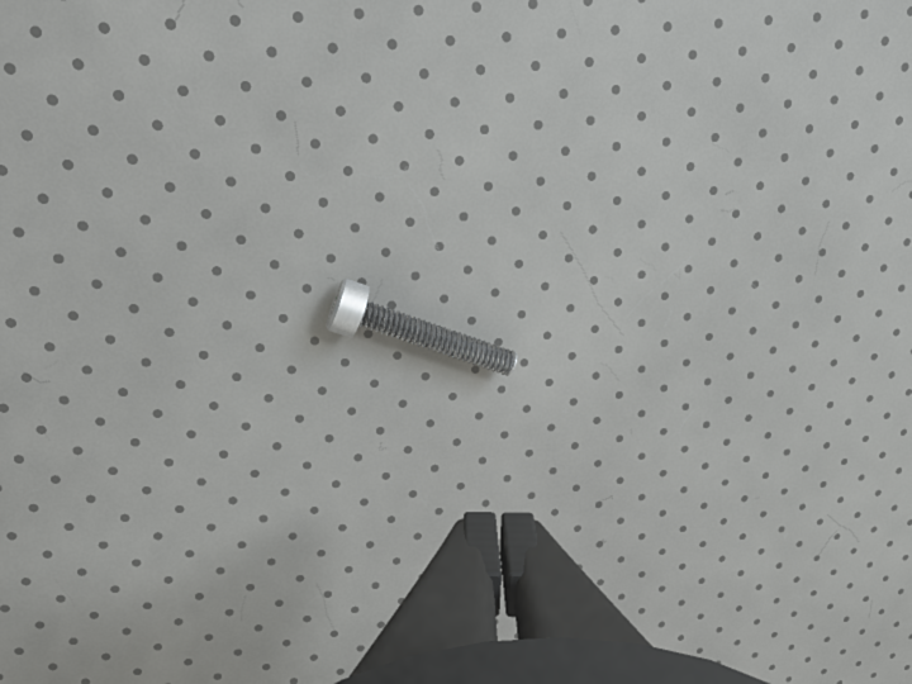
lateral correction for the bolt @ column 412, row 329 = Left
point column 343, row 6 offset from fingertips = Left 4 centimeters; up 10 centimeters; forward 8 centimeters
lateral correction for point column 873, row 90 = Right 12 centimeters
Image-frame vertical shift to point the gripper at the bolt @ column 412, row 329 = Up
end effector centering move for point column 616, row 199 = Right 4 centimeters; up 5 centimeters
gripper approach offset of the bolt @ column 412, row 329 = 7 centimeters
